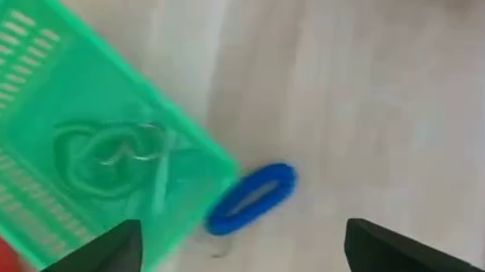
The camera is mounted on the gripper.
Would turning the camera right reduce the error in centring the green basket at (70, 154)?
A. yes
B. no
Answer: B.
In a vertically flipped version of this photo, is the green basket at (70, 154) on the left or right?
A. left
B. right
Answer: A.
